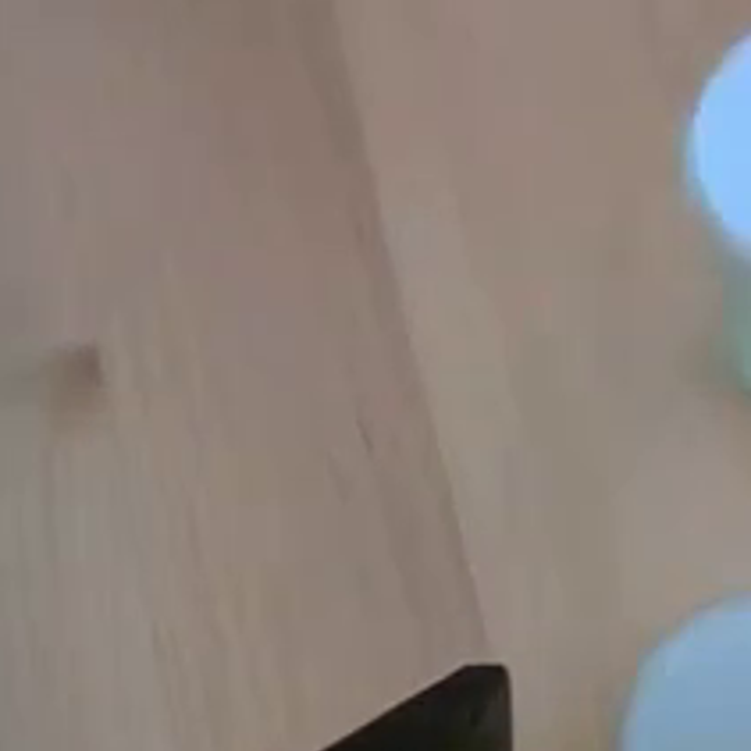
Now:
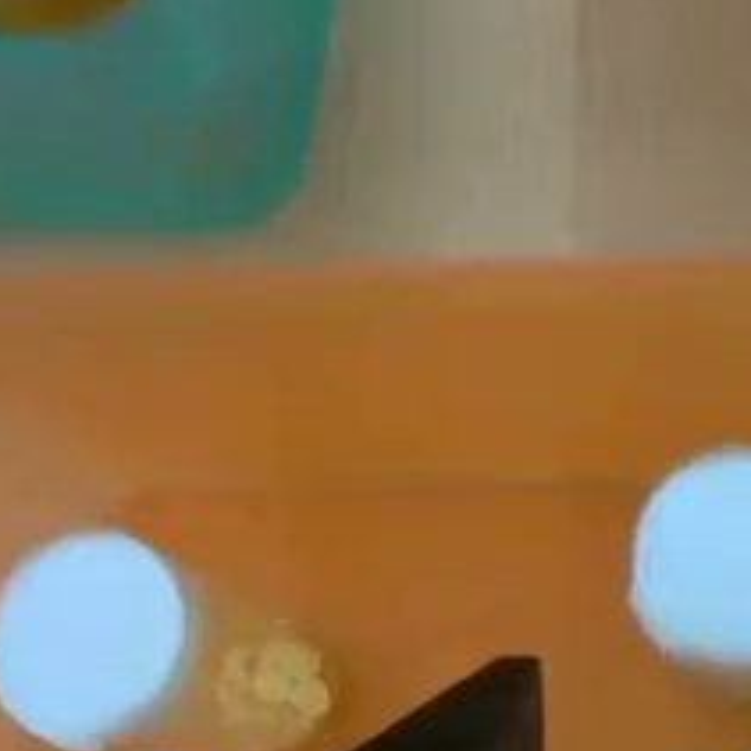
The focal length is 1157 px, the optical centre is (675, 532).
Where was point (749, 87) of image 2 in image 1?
[387, 546]
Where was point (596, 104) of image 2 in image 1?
[186, 623]
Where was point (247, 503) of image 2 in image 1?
out of view
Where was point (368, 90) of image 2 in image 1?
out of view
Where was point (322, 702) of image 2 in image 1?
out of view
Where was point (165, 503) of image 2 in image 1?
out of view
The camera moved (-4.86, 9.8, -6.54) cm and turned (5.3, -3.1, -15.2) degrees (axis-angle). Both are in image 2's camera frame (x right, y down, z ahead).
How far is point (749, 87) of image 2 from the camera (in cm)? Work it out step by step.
In image 1: (387, 546)
Lens distortion: small
With the camera's turn undone = (387, 546) rotated by (-5.3, 3.1, 15.2) degrees = (444, 584)
Disparity in y = 584 - 87 = 497 px
Pixels from centre = 584 - 532 = 52 px
Depth = (focal length × move down - pixels from centre × move ahead) / disparity = (1157 × 9.8 - 52 × (-6.54)) / 497 = (11338.6 - (-340.08)) / 497 = 11678.68 / 497 = 23.5 cm
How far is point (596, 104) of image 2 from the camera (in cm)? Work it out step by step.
In image 1: (186, 623)
Lens distortion: small
With the camera's turn undone = (186, 623) rotated by (-5.3, 3.1, 15.2) degrees = (234, 605)
Disparity in y = 605 - 104 = 501 px
Pixels from centre = 605 - 532 = 73 px
Depth = (focal length × move down - pixels from centre × move ahead) / disparity = (1157 × 9.8 - 73 × (-6.54)) / 501 = (11338.6 - (-477.42)) / 501 = 11816.02 / 501 = 23.6 cm
